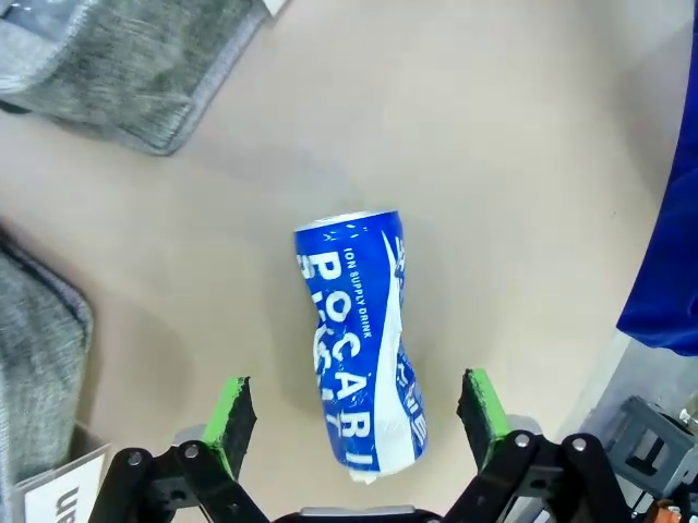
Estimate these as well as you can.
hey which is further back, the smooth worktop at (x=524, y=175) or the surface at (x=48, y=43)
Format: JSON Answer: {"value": "smooth worktop at (x=524, y=175)"}
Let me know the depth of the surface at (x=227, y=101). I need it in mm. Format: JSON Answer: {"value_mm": 193}
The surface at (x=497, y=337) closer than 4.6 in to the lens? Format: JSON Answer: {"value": false}
